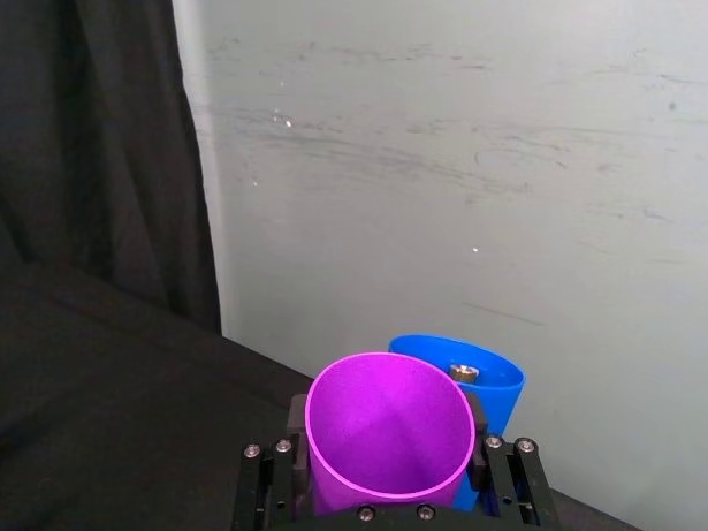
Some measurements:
**Question:** How far from the camera would you say the surface at [9, 220] is?
**Answer:** About 25.3 in

**Question:** Which lies at the greater depth: the surface at [147, 321] or the surface at [576, 495]?
**Answer:** The surface at [576, 495]

**Question:** The surface at [31, 135] and the surface at [657, 75]: which one is nearer to the camera?
**Answer:** The surface at [657, 75]

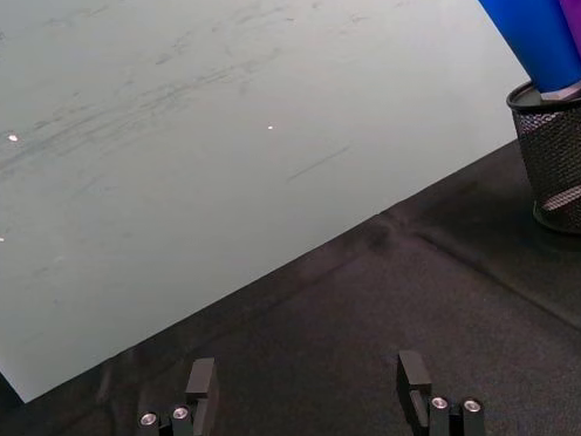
**Question:** How far from the camera would you say the blue cup at [528, 21] is?
**Answer:** About 10.5 in

**Question:** Which lies at the greater depth: the surface at [127, 150] or the surface at [364, 136]?
**Answer:** The surface at [364, 136]

**Question:** The surface at [398, 128] and the surface at [476, 388]: which one is nearer to the camera?
**Answer:** The surface at [476, 388]

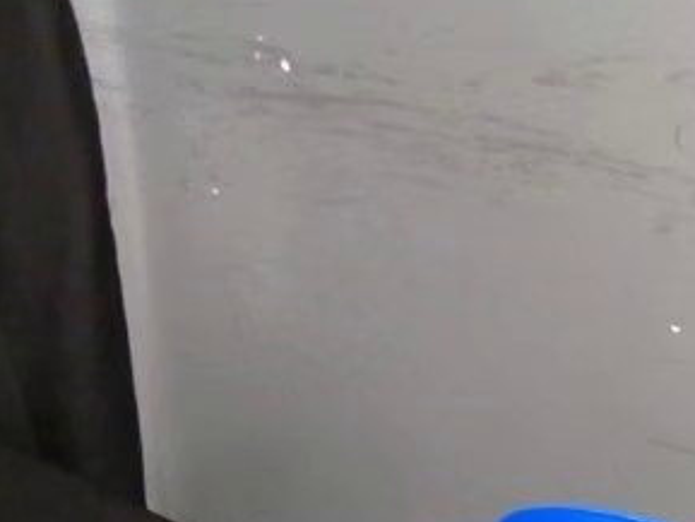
**Question:** How far from the camera would you say the surface at [405, 496] is?
**Answer:** About 32.0 in

**Question:** Which lies at the greater depth: the surface at [638, 229] or the surface at [256, 191]?
**Answer:** The surface at [256, 191]

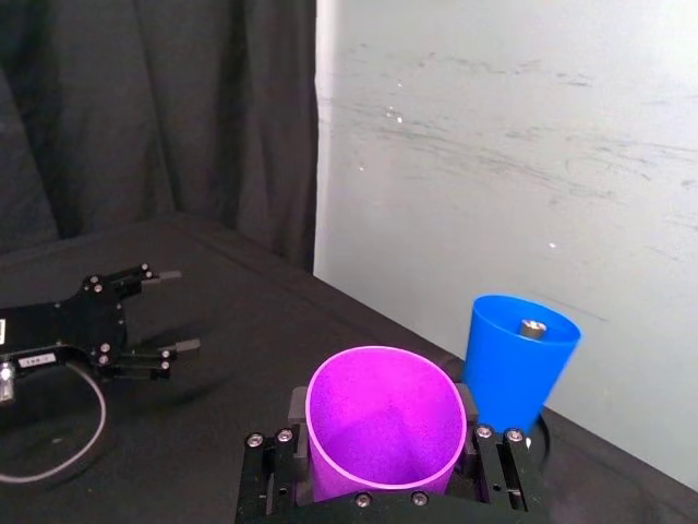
**Question:** How far from the camera would you say the purple cup at [383, 426] is?
**Answer:** About 6.9 in

**Question:** Which lies at the greater depth: the surface at [325, 286] or the blue cup at [518, 365]?
**Answer:** The surface at [325, 286]

